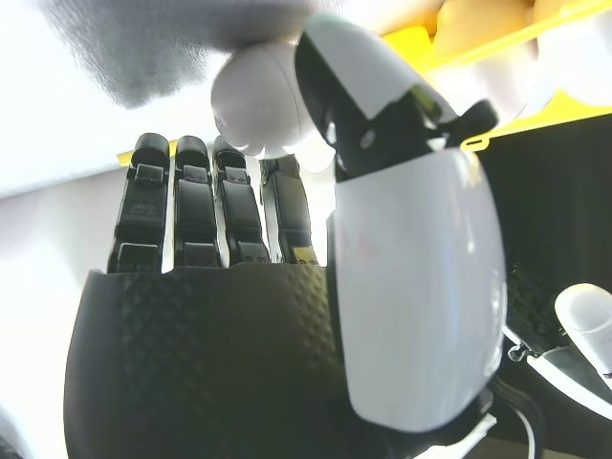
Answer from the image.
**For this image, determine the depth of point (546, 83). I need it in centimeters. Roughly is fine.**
13 cm

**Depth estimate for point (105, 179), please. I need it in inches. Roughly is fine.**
13 in

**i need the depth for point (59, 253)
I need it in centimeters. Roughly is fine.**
32 cm

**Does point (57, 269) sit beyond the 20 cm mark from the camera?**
Yes

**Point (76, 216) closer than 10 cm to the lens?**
No

